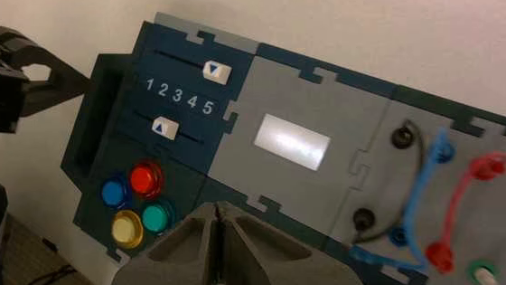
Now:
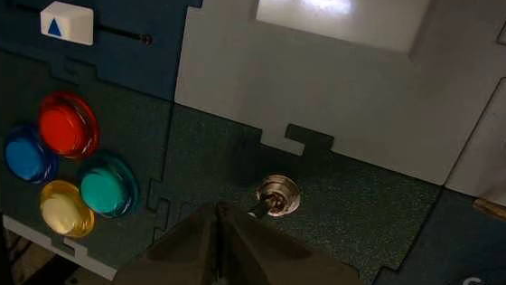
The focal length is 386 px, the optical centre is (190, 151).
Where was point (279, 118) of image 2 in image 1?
[257, 191]
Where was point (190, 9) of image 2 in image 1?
[224, 133]
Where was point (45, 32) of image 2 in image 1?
[154, 129]
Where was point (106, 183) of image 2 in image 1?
[158, 214]
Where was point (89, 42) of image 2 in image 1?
[172, 138]
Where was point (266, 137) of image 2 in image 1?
[249, 200]
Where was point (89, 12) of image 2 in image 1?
[177, 125]
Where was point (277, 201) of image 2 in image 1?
hidden
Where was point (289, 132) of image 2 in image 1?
[261, 199]
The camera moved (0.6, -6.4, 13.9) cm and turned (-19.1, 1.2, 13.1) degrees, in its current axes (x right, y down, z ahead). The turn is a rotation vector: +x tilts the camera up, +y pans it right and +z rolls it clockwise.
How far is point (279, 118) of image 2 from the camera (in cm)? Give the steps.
Match in image 1: (257, 191)
Lens distortion: small
Corrected for the turn = (257, 191) rotated by (19.1, -1.2, -13.1) degrees = (243, 46)
Shift in y = 46 - 118 = -72 px
Pixels from centre = 46 - 151 = -105 px
Depth = (focal length * move down - pixels from centre * move ahead) / shift = (386 * (-6.4) - (-105) * 13.9) / (-72) = (-2470.4 - (-1459.5)) / (-72) = -1010.9 / (-72) = 14.0 cm
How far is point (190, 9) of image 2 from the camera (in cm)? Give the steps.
Match in image 1: (224, 133)
Lens distortion: small
Corrected for the turn = (224, 133) rotated by (19.1, -1.2, -13.1) degrees = (197, -9)
Shift in y = -9 - 9 = -18 px
Pixels from centre = -9 - 151 = -160 px
Depth = (focal length * move down - pixels from centre * move ahead) / shift = (386 * (-6.4) - (-160) * 13.9) / (-18) = (-2470.4 - (-2224)) / (-18) = -246.4 / (-18) = 13.7 cm
